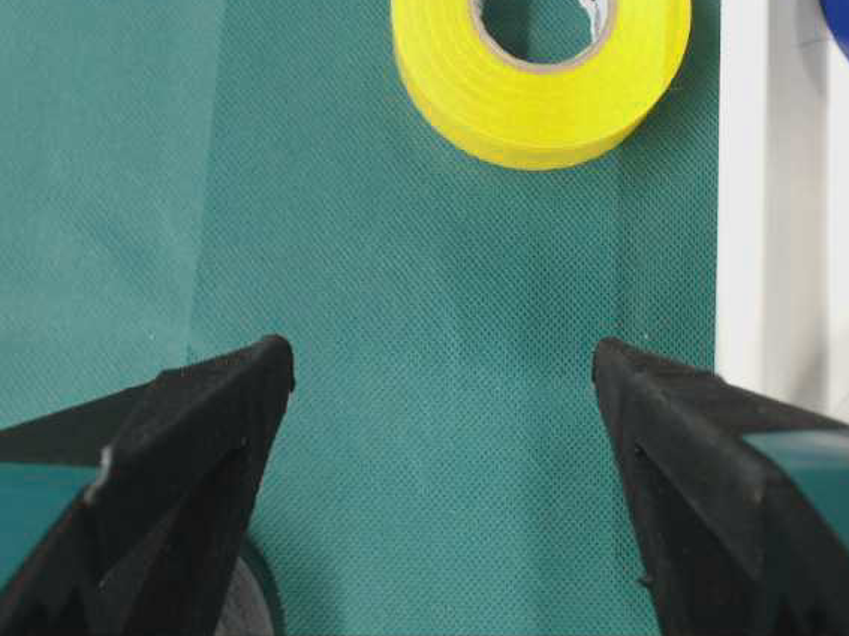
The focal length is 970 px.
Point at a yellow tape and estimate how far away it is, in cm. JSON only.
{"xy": [527, 115], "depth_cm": 23.5}
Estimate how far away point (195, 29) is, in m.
0.25
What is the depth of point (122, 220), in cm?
24.6
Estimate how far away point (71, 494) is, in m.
0.09
